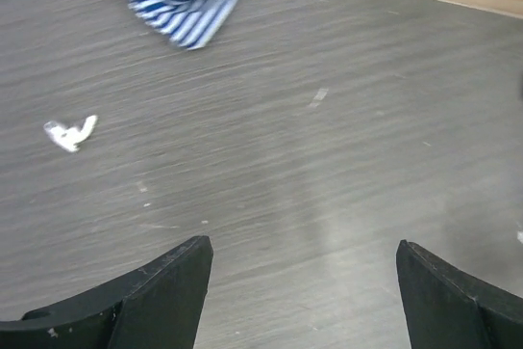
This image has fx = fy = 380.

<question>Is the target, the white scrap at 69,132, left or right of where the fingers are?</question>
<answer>left</answer>
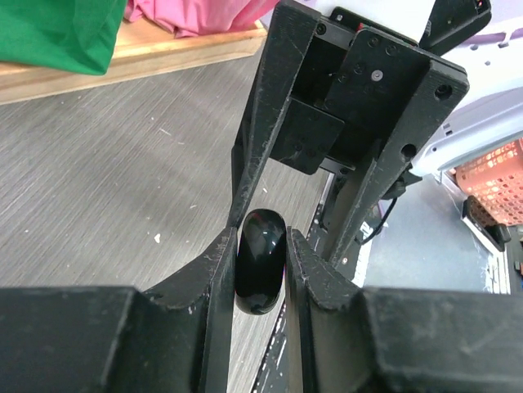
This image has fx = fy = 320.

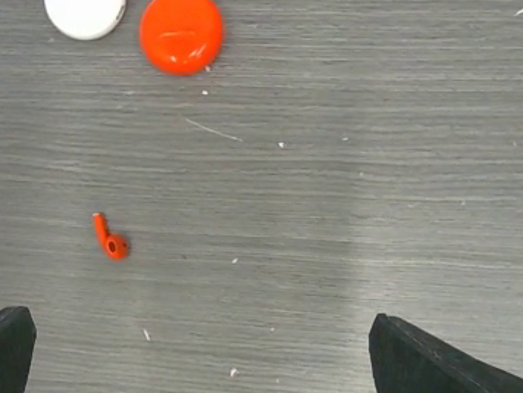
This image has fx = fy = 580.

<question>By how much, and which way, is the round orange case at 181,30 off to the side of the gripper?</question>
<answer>1.3 centimeters left</answer>
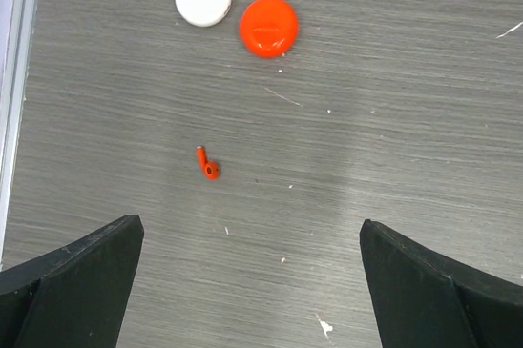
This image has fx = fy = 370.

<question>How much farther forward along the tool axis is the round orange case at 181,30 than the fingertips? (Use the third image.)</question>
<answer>approx. 22.4 centimeters</answer>
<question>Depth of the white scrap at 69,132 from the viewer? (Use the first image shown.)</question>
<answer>approx. 34.1 centimeters</answer>
